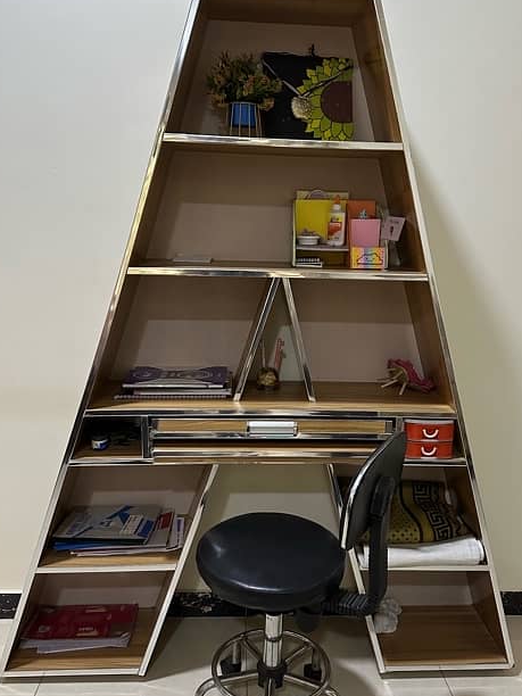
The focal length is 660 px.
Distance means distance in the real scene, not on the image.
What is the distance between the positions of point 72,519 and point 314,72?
5.28 feet

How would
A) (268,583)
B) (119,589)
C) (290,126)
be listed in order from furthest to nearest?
(119,589)
(290,126)
(268,583)

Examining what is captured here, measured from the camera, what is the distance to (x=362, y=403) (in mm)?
1965

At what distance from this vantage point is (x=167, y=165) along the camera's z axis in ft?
6.77

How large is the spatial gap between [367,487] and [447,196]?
3.63ft

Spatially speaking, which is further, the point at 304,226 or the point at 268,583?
the point at 304,226

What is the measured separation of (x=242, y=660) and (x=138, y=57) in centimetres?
192

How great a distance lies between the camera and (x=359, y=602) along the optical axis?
1620 millimetres

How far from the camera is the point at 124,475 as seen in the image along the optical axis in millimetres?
2277

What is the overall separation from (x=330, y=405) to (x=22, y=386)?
102cm

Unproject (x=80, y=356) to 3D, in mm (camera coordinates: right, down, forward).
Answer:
(-591, 28, 2187)

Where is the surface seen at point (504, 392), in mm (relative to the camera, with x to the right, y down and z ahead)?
(838, 155, 2235)

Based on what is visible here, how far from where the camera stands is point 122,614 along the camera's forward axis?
2.26m

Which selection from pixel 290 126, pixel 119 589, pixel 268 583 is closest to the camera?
pixel 268 583

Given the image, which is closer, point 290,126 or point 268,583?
point 268,583

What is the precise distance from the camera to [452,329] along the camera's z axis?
2190 millimetres

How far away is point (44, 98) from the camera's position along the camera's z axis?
2.05m

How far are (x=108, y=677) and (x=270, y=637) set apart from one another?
625 millimetres

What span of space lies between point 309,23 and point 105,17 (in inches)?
24.5

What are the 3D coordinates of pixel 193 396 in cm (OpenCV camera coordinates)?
(-20, 15, 199)

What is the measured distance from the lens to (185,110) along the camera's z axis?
2089mm

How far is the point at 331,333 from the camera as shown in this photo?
7.21ft

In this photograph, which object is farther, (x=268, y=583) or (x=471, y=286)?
(x=471, y=286)
